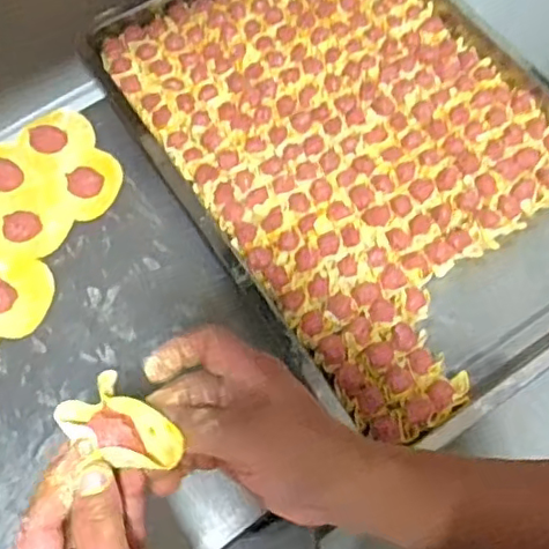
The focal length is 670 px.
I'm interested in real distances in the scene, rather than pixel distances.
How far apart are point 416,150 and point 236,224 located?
0.20 meters

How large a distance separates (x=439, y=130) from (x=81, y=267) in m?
0.39

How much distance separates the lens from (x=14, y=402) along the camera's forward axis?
0.63m

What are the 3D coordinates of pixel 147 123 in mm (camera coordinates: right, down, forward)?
(-133, -160, 711)

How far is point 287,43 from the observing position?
74.8 cm

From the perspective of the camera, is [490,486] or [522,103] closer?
[490,486]

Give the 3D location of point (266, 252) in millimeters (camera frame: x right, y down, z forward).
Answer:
(-7, -21, 641)

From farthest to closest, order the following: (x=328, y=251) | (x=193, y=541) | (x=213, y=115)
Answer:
(x=213, y=115)
(x=328, y=251)
(x=193, y=541)

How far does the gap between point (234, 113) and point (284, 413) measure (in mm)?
418

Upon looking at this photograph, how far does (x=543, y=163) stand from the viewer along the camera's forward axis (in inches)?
26.27

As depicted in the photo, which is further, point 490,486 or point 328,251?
point 328,251

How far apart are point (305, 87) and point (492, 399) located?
38.1 cm

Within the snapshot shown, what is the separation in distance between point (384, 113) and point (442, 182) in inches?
3.98

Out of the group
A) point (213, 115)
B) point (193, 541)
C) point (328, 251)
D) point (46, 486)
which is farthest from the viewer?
point (213, 115)

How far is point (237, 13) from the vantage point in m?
0.77

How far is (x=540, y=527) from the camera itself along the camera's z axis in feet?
1.20

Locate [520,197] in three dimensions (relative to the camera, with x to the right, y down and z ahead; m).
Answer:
(0.235, -0.074, 0.629)

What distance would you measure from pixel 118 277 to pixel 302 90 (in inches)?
10.92

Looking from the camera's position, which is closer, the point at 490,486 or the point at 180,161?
the point at 490,486

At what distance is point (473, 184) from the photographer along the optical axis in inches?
25.80

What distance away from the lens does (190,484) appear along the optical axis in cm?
57.2

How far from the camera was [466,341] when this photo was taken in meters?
0.63

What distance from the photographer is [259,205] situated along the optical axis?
662 millimetres
